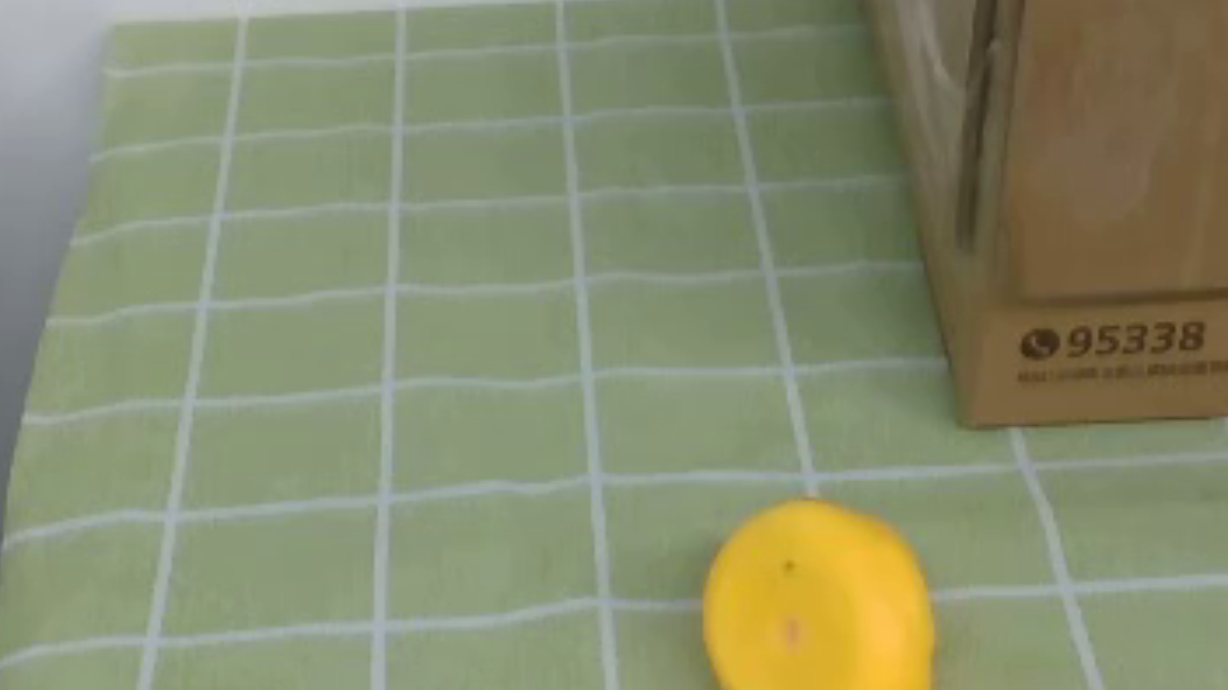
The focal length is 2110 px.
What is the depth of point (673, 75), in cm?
56.0
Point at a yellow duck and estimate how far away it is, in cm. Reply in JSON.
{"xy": [816, 628], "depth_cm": 36.8}
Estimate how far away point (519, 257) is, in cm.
50.2
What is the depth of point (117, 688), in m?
0.399
